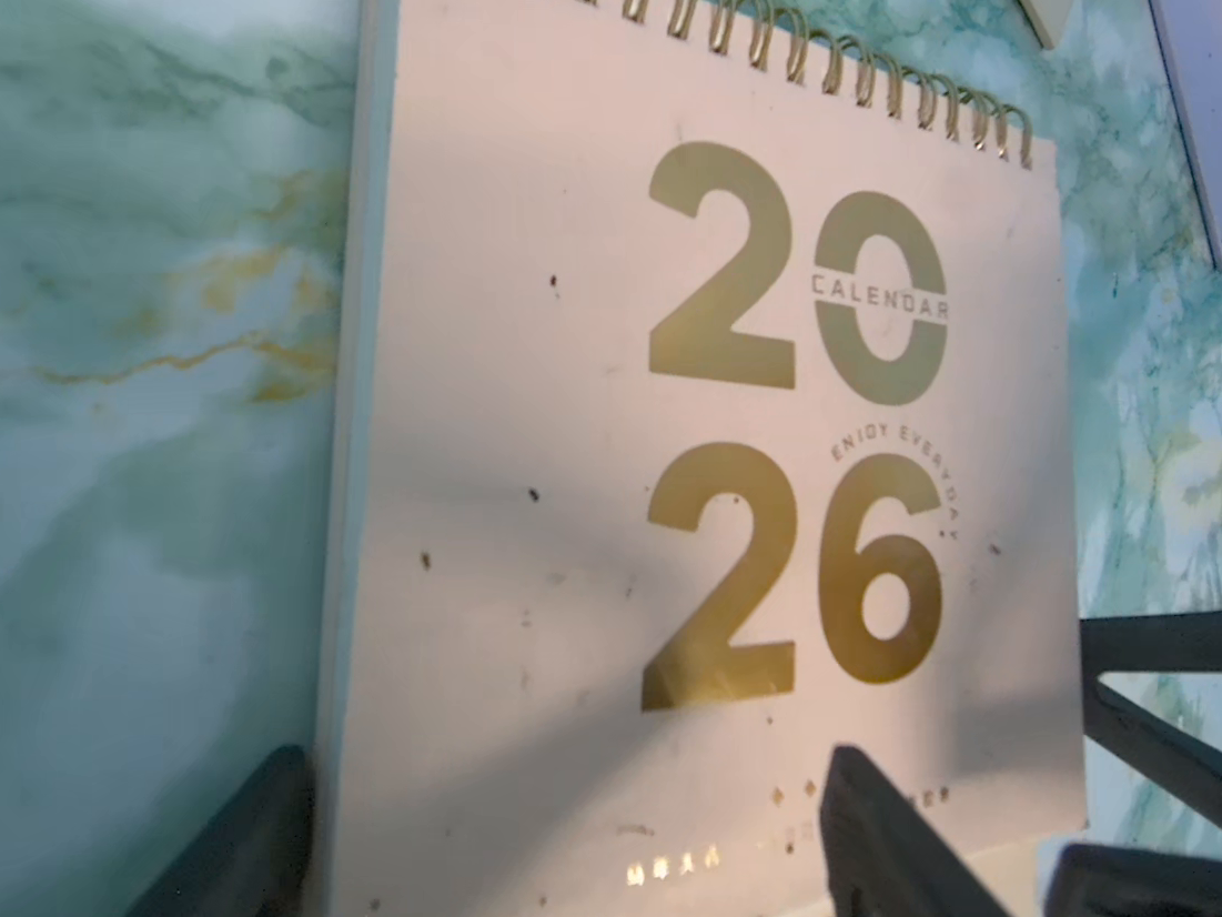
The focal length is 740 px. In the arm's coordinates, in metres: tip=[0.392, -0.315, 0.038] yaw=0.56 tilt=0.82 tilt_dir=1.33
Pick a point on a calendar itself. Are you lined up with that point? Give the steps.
Calendar itself: at (707, 441)
Spot straight below the gripper: (525, 769)
Offset right in the picture ≈ 0.033 m
Offset up in the picture ≈ 0.041 m
Picture right, in the arm's axes = (cos(yaw), sin(yaw)) = (cos(0.56), sin(0.56)) = (0.847, 0.531)
Picture up, in the arm's axes = (-sin(yaw), cos(yaw)) = (-0.531, 0.847)
Move = offset right × picture right + offset up × picture up = 0.033 × (0.847, 0.531) + 0.041 × (-0.531, 0.847) = (0.006, 0.052) m
Goal = tip + move = (0.392, -0.315) + (0.006, 0.052) = (0.398, -0.263) m
Length of the move = √(0.006² + 0.052²) = 0.052 m
Lined up (within 0.02 m)? 0.052 ≥ 0.02, so no
